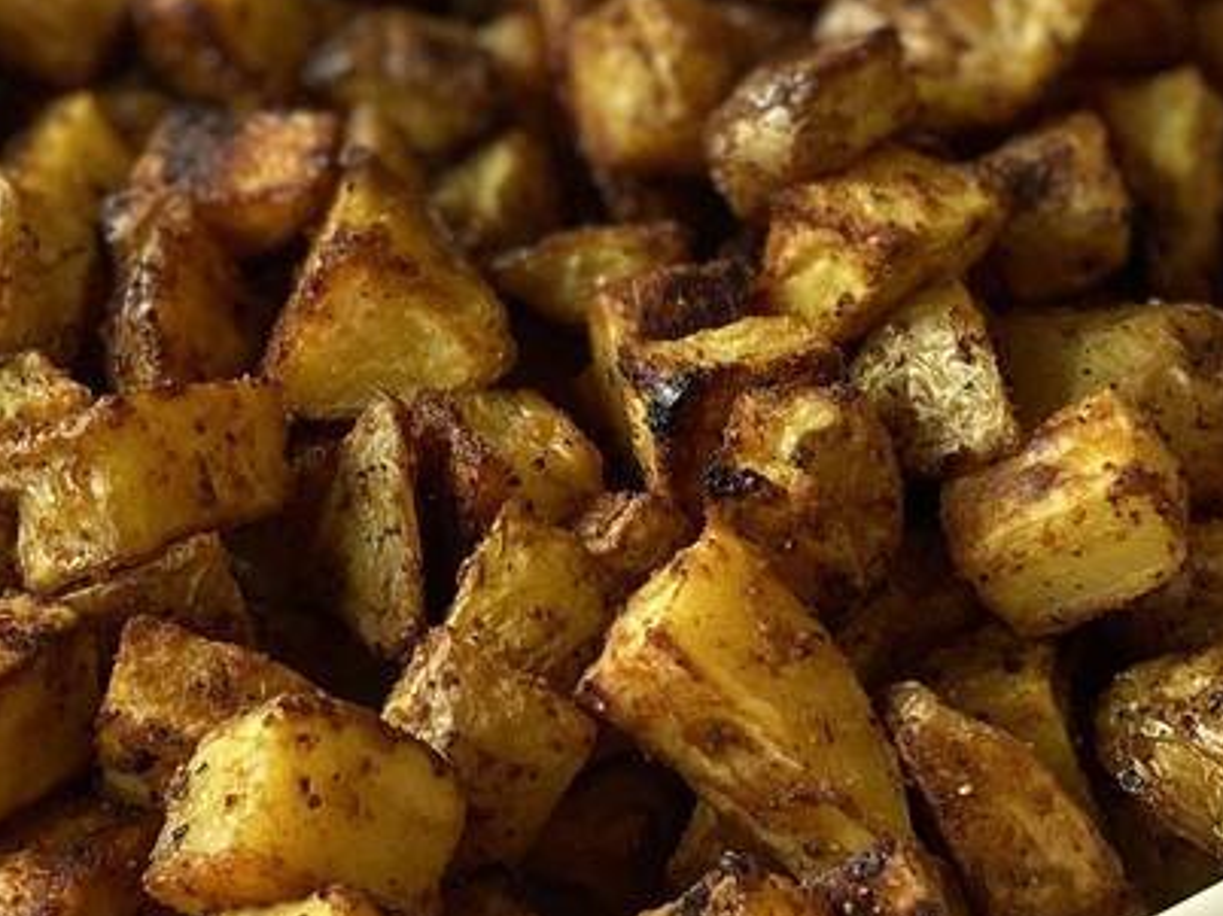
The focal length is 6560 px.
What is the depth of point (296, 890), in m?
0.66
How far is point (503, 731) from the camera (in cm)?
68.1
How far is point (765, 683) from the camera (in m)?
0.67
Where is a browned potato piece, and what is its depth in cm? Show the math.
Pixel: (746, 701)
Endpoints: (640, 585), (874, 838)
Span in pixels = √((874 - 640)² + (838 - 585)²) = 345 px
Actual span ≈ 3.5 cm
Distance = focal length · actual span / span in pixels = 6560 · 3.5 / 345 = 66.6 cm
